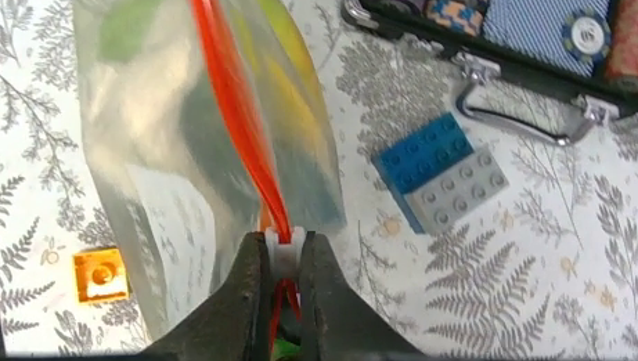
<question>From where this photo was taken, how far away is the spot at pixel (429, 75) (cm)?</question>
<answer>approximately 44.8 centimetres</answer>
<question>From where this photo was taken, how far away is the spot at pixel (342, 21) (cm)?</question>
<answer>approximately 43.7 centimetres</answer>
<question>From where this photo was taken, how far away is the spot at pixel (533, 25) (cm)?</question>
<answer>approximately 43.9 centimetres</answer>
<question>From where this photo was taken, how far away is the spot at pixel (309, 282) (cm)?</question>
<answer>approximately 10.6 centimetres</answer>
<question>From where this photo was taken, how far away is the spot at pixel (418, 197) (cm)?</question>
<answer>approximately 39.7 centimetres</answer>
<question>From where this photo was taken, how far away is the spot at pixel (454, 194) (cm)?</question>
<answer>approximately 40.3 centimetres</answer>
